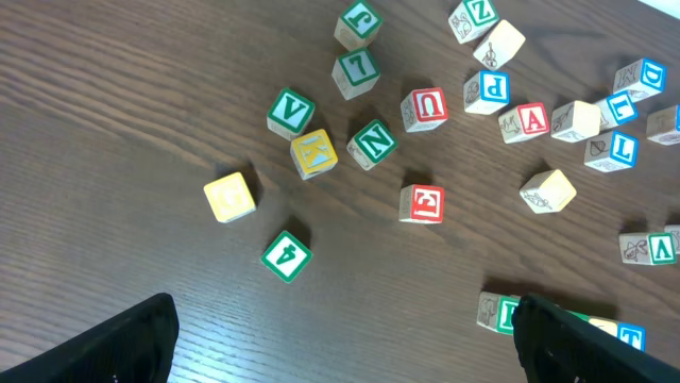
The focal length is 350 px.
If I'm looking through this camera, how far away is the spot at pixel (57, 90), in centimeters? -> Around 28.0 centimeters
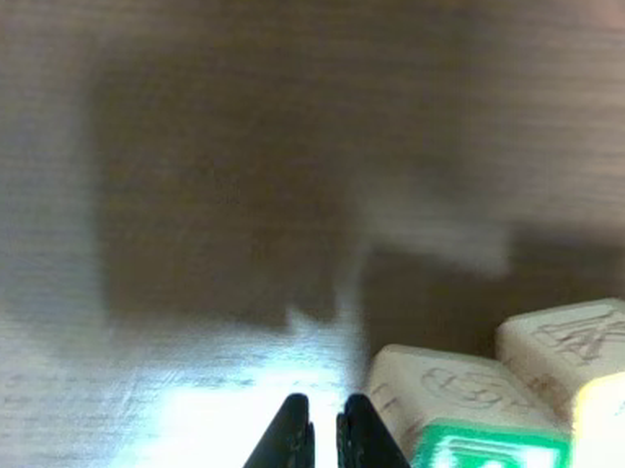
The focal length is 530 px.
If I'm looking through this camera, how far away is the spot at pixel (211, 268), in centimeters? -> Around 10.8 centimeters
